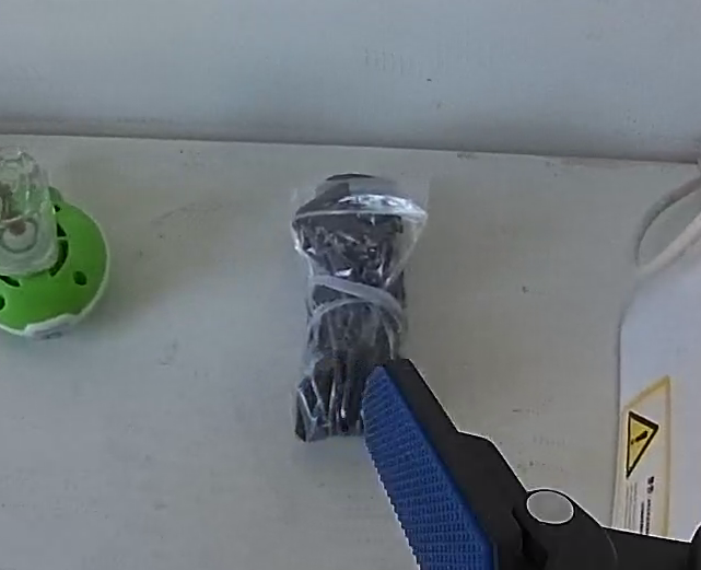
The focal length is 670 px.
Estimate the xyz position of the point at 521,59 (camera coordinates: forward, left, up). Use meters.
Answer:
(0.303, -0.085, 0.102)

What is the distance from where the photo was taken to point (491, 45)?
29.4 centimetres

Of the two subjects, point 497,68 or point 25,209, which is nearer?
point 25,209

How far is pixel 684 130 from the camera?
0.35 metres

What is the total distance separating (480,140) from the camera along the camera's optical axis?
1.166 ft

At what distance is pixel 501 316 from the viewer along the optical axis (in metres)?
0.31

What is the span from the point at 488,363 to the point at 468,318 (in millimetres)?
23

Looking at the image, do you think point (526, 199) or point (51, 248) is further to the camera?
point (526, 199)

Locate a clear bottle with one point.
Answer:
[33,255]

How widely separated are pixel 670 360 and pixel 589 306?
2.85 inches

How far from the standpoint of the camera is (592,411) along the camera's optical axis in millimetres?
298

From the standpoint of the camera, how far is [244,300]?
11.75 inches

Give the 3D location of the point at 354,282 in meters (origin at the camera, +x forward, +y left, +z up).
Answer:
(0.270, -0.002, 0.001)

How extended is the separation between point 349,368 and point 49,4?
0.648 feet

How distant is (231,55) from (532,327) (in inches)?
7.39

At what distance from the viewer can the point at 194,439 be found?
26.9cm

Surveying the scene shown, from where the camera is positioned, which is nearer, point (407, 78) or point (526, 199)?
point (407, 78)

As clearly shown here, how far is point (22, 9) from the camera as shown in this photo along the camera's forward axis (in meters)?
0.25
